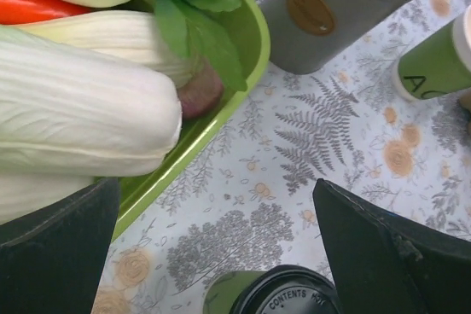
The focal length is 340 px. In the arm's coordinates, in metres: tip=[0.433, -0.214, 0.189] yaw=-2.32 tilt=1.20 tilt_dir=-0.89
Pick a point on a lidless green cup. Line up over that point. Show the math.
Lidless green cup: pixel (457, 58)
Spot straight below the gripper: (154, 217)
Gap right in the picture ~ 0.292 m
Gap up in the picture ~ 0.168 m
Picture right, in the arm's axes = (cos(yaw), sin(yaw)) = (cos(-2.32), sin(-2.32)) = (-0.681, -0.732)
Picture up, in the arm's axes = (-sin(yaw), cos(yaw)) = (0.732, -0.681)
Move = gap right * picture right + gap up * picture up = 0.292 * (-0.681, -0.732) + 0.168 * (0.732, -0.681) = (-0.076, -0.328) m
Goal = tip + move = (0.433, -0.214) + (-0.076, -0.328) = (0.357, -0.542) m
Length of the move = sqrt((-0.076)**2 + (-0.328)**2) = 0.337 m
Already lined up (within 0.02 m)? 0.337 >= 0.02, so no
